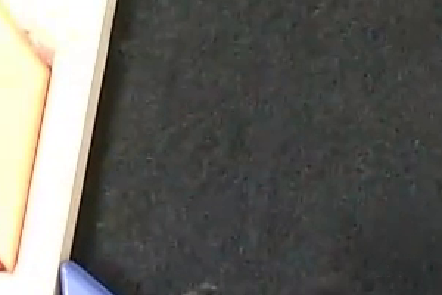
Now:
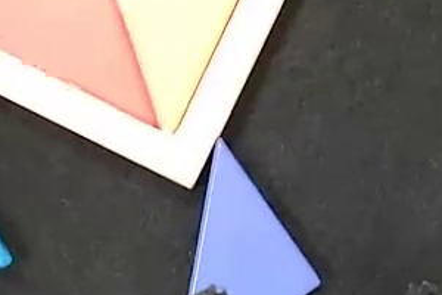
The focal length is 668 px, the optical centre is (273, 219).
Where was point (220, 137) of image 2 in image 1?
[68, 261]
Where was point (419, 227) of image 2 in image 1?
[310, 291]
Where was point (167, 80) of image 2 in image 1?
out of view
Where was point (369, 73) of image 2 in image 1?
[211, 144]
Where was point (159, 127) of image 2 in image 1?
out of view
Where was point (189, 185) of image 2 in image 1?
out of view
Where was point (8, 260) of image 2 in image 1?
out of view
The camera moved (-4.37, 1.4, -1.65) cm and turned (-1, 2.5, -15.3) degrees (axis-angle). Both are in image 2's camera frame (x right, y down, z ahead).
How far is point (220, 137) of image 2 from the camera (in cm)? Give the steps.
In image 1: (68, 261)
Lens distortion: small
Without the rotation = (68, 261) rotated by (1, -2.5, 15.3) degrees = (34, 190)
Disparity in x = 34 - 220 = -186 px
Pixels from centre = 34 - 273 = -239 px
Depth = (focal length * move right - pixels from centre * move ahead) / disparity = (668 * (-4.37) - (-239) * (-1.65)) / (-186) = (-2919.16 - 394.35) / (-186) = -3313.51 / (-186) = 17.8 cm
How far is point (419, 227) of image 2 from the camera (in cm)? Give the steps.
In image 1: (310, 291)
Lens distortion: small
Without the rotation = (310, 291) rotated by (1, -2.5, 15.3) degrees = (262, 283)
Disparity in x = 262 - 419 = -157 px
Pixels from centre = 262 - 273 = -11 px
Depth = (focal length * move right - pixels from centre * move ahead) / disparity = (668 * (-4.37) - (-11) * (-1.65)) / (-157) = (-2919.16 - 18.15) / (-157) = -2937.31 / (-157) = 18.7 cm
